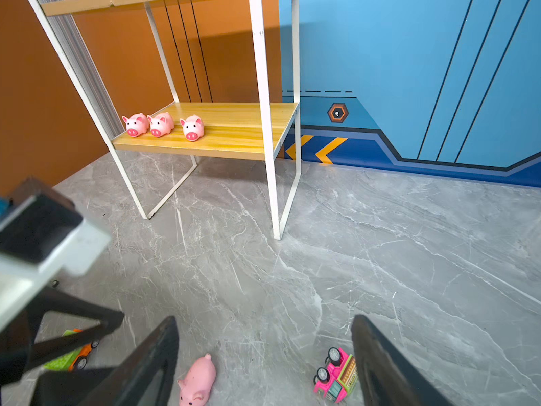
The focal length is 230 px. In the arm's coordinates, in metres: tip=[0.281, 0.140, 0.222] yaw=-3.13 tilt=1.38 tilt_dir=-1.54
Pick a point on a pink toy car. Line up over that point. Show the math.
Pink toy car: at (336, 378)
Where the gripper would land: below the picture
Gap right in the picture ≈ 0.057 m
Gap up in the picture ≈ 0.032 m
Picture right, in the arm's axes = (cos(yaw), sin(yaw)) = (cos(-3.13), sin(-3.13)) = (-1.000, -0.012)
Picture up, in the arm's axes = (-sin(yaw), cos(yaw)) = (0.012, -1.000)
Move = gap right * picture right + gap up * picture up = 0.057 * (-1.000, -0.012) + 0.032 * (0.012, -1.000) = (-0.057, -0.033) m
Target = tip + move = (0.281, 0.140) + (-0.057, -0.033) = (0.224, 0.107) m
Distance to move = sqrt((-0.057)^2 + (-0.033)^2) = 0.066 m
Already lined up (within 0.02 m)? 0.066 >= 0.02, so no
